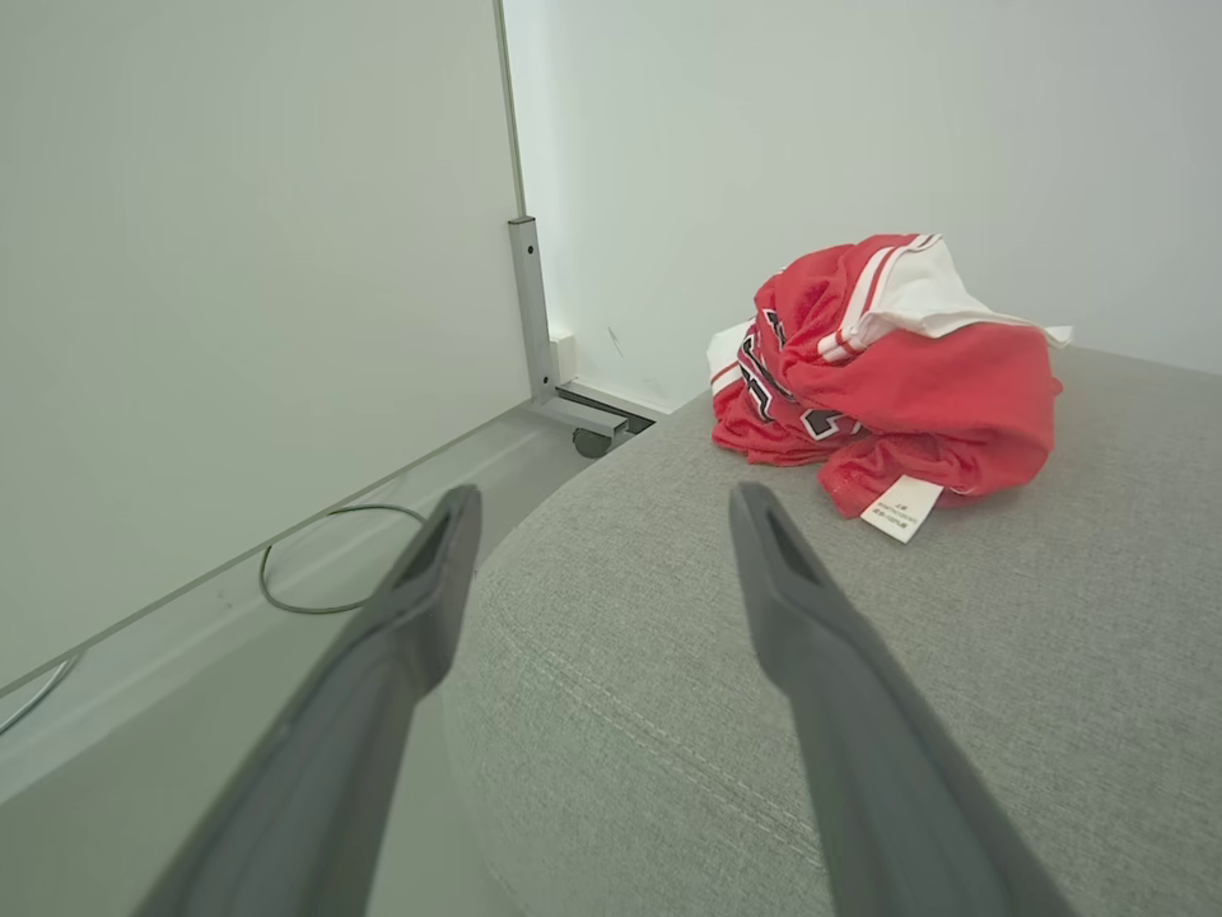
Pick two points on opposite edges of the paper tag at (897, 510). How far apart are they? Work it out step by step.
Physical span ≈ 3.2 cm
Opposite edges: (883, 531), (918, 479)
Span in pixels = √((918 - 883)² + (531 - 479)²) = 63 px
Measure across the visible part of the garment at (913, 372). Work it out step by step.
Physical span ≈ 18.4 cm
Opposite edges: (712, 385), (1048, 364)
Span in pixels = √((1048 - 712)² + (385 - 364)²) = 337 px
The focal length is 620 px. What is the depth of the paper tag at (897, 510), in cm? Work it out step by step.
Depth = focal length × physical span / span in pixels = 620 × 3.2 / 63 = 31.5 cm
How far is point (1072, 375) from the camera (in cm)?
40.7
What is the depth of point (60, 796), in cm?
59.3
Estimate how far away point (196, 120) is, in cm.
57.8
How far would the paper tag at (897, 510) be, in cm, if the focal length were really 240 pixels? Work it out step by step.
Depth = focal length × physical span / span in pixels = 240 × 3.2 / 63 = 12.2 cm
